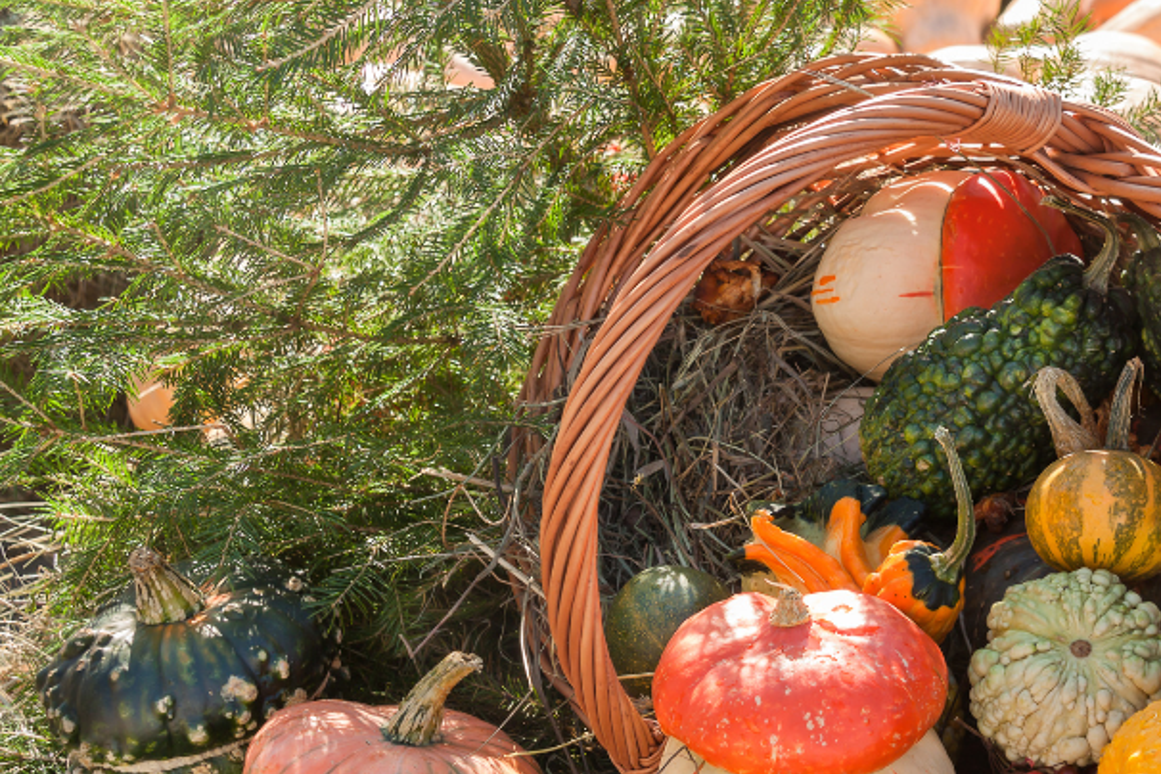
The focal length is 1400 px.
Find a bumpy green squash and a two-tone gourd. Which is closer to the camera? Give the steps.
Bumpy green squash: pixel (997, 382), depth ≈ 80.4 cm
Two-tone gourd: pixel (799, 748), depth ≈ 62.2 cm
Depths: 62.2 < 80.4
Closer to the camera: two-tone gourd
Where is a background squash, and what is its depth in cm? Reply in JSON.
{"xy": [179, 686], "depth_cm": 79.0}
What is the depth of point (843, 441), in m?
0.911
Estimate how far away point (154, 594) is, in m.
0.799
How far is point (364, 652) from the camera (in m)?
0.902
